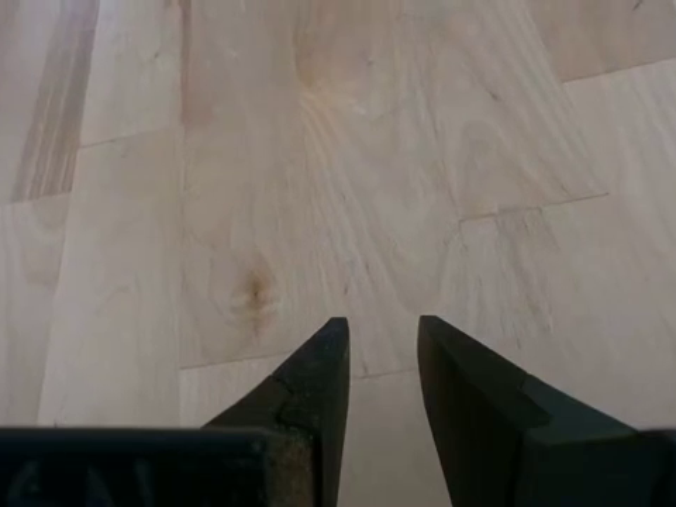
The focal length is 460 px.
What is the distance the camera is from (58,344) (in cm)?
14.9

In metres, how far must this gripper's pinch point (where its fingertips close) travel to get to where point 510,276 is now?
0.049

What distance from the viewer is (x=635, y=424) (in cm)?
11.3

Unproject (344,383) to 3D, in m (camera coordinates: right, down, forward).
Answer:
(0.001, 0.024, 0.083)

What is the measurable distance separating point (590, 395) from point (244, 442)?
0.112 m

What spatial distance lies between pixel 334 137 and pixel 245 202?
4.0cm

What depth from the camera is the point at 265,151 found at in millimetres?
167

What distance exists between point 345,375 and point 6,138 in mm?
194

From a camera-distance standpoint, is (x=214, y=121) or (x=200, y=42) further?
(x=200, y=42)

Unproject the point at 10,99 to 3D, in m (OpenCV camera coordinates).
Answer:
(-0.148, -0.070, 0.204)

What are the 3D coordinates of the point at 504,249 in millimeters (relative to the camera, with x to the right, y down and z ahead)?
(50, -1, 137)

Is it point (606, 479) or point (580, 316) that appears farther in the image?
point (580, 316)

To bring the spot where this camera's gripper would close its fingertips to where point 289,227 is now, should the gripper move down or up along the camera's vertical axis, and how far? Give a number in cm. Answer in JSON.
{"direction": "up", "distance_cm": 2.8}

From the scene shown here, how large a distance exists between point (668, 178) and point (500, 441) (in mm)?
118

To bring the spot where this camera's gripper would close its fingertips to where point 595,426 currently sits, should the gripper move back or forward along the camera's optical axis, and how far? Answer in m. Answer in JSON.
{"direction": "back", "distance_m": 0.052}

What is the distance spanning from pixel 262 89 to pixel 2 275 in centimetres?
11.9

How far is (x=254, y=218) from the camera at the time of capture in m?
0.156

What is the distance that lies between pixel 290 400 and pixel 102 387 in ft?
0.338

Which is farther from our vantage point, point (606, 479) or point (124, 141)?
point (124, 141)

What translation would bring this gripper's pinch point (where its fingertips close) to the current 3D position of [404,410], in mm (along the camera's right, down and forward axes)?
(8, 23, 14)

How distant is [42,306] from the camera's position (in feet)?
0.513

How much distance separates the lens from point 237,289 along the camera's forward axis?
0.480 feet

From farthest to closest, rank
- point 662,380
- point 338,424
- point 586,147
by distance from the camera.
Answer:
1. point 586,147
2. point 662,380
3. point 338,424

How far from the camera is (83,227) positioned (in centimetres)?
16.7

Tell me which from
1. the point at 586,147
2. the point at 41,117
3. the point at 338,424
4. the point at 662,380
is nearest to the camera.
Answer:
the point at 338,424

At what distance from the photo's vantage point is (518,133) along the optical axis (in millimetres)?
153

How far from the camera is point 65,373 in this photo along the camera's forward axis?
0.144 meters
